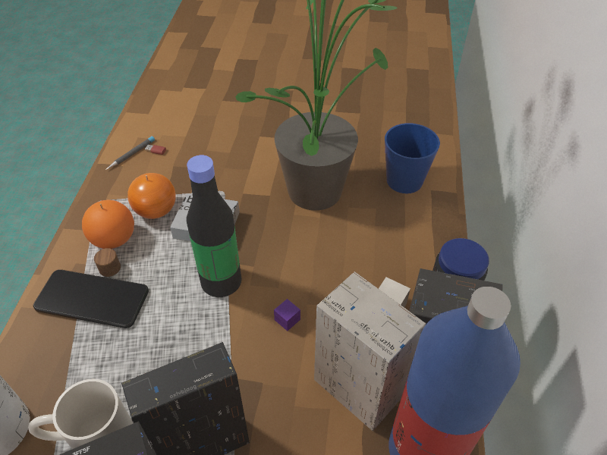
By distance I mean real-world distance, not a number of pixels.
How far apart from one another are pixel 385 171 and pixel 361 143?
81 mm

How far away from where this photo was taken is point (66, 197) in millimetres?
1986

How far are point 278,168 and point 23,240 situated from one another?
1.229m

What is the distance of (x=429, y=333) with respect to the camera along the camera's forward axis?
0.501 metres

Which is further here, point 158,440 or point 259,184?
point 259,184

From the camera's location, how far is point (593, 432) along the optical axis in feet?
2.013

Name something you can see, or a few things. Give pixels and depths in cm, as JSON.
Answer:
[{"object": "cylinder", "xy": [107, 262], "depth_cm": 82.3}, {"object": "bottle", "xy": [212, 231], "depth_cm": 71.4}, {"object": "box", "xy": [190, 405], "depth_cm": 55.1}]

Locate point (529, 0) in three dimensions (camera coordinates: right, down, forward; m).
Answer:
(0.407, -0.409, 1.030)

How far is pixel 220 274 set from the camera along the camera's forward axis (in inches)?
30.66

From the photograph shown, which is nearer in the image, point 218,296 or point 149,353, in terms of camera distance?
point 149,353

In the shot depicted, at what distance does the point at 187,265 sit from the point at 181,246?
0.039 metres

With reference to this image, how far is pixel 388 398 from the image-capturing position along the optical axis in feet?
2.147

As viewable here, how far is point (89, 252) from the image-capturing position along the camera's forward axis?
0.873 m

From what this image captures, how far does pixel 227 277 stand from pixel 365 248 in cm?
22.3

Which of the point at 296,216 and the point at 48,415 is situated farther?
the point at 296,216

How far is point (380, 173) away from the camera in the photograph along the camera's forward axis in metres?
0.991

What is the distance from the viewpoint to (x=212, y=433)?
61.6 cm

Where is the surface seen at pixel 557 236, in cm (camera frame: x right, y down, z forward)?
(34.5, 1.2, 77.7)
